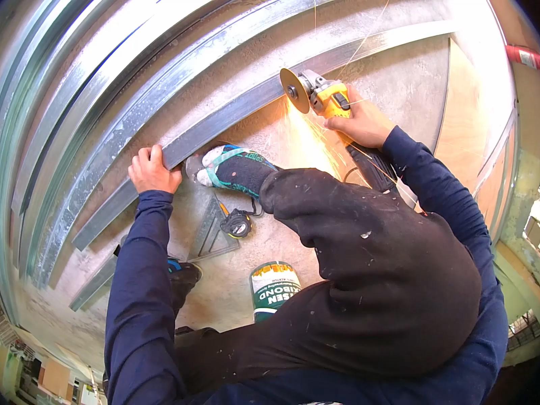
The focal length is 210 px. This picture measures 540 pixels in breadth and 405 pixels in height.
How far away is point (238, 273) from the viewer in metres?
0.673

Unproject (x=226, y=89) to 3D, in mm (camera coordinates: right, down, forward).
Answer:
(-92, -250, 406)

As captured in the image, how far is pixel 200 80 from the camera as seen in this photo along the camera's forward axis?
38.1 cm

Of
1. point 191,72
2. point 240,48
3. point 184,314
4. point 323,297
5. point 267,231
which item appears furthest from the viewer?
point 184,314

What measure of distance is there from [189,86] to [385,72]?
0.527 meters

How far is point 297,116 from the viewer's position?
45.3 cm

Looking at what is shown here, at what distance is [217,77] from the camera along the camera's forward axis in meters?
0.386

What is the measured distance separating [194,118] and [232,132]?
95 millimetres

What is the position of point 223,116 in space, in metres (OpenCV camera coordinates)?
(-0.093, -0.174, 0.388)

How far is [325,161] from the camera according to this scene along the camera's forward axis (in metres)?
0.500

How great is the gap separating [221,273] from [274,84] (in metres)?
0.575

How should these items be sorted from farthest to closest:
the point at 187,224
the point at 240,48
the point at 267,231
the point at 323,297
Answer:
the point at 267,231 → the point at 187,224 → the point at 240,48 → the point at 323,297

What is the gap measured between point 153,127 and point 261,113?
0.256 metres

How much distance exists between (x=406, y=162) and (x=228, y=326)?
3.040ft

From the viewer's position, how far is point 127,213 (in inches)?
18.98

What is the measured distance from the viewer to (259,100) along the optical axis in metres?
0.389

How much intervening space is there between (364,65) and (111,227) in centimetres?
85.8

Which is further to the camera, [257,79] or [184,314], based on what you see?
[184,314]

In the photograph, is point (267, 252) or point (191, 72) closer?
point (191, 72)

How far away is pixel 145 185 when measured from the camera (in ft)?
1.266

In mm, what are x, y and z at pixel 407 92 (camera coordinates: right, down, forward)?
(439, -343, 482)

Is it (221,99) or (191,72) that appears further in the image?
(221,99)

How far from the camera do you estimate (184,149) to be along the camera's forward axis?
0.403m
